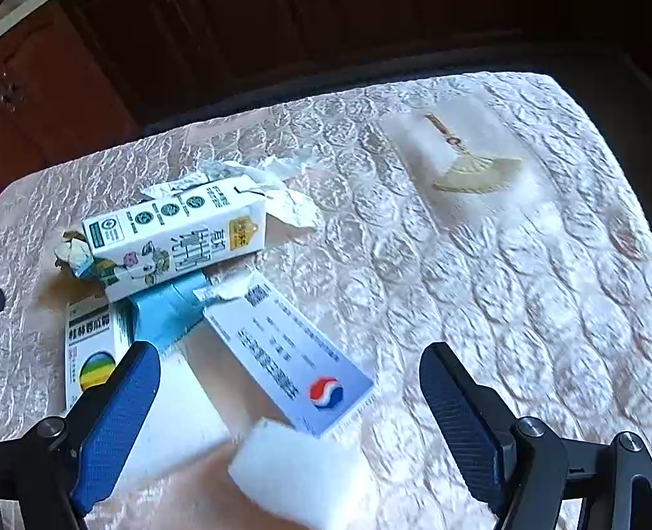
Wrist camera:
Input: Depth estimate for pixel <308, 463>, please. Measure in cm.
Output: approximately 15.5 cm
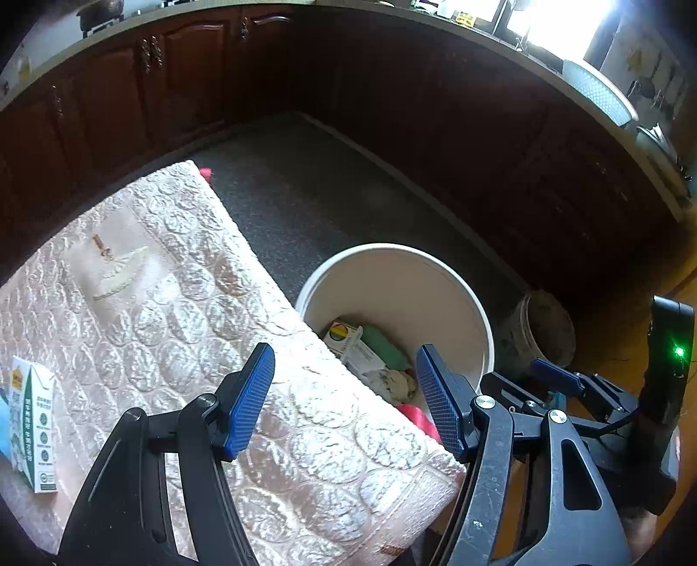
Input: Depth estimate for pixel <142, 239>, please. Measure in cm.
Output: approximately 20.9 cm
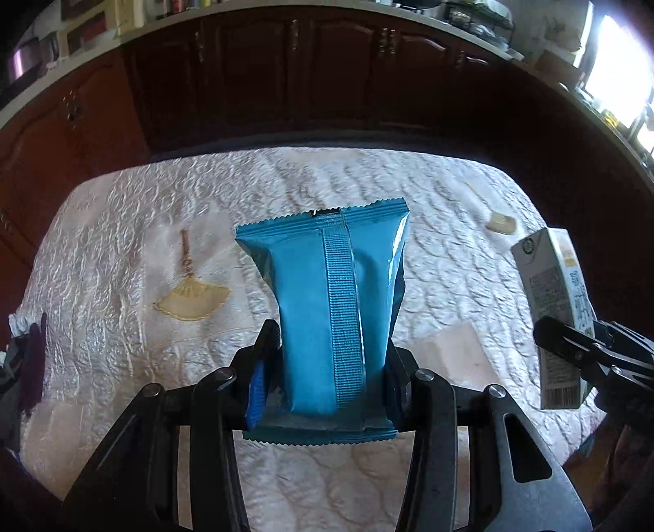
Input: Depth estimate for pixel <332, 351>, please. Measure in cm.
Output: approximately 8.4 cm
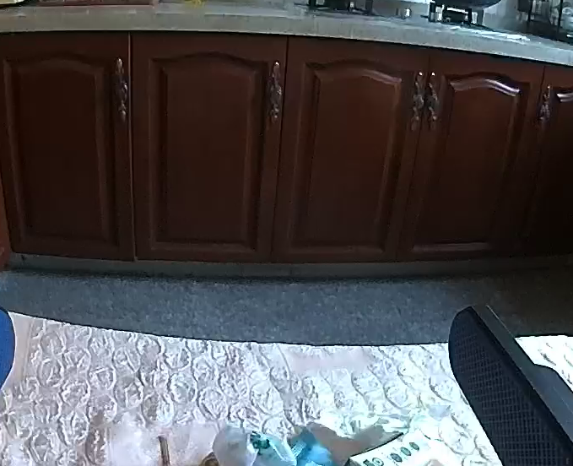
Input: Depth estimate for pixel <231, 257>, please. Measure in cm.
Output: approximately 153.3 cm
